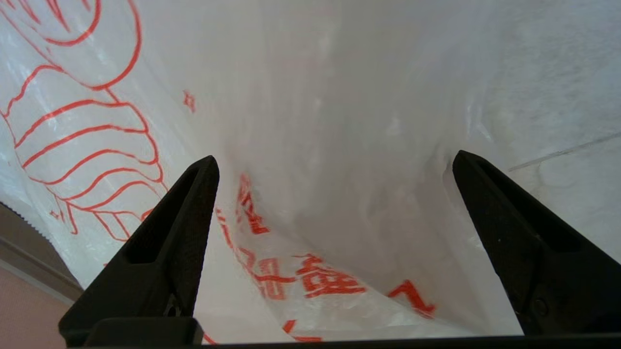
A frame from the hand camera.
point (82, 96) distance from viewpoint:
20.1 centimetres
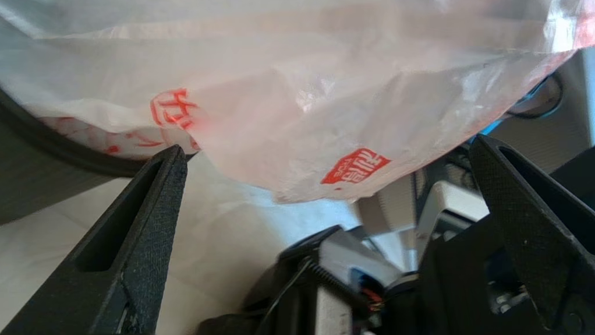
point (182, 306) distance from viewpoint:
61.7 centimetres
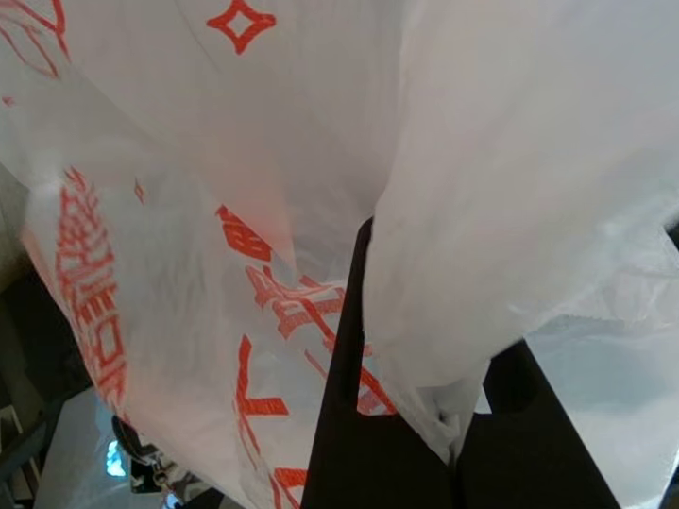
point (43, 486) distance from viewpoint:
67.4 centimetres
